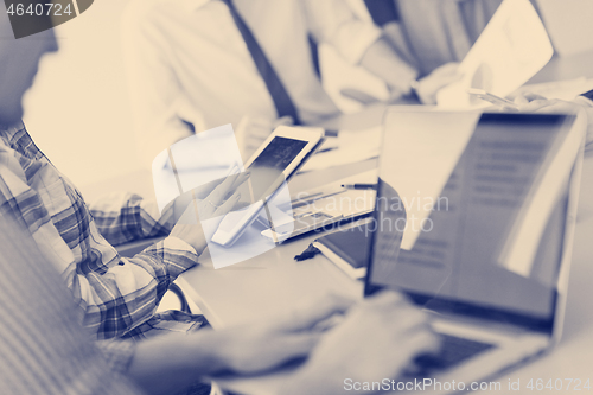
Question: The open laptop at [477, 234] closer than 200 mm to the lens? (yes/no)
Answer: No.

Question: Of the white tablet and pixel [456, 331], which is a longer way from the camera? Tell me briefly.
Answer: I'd go with the white tablet.

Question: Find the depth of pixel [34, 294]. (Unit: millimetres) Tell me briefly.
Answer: Its depth is about 355 mm.

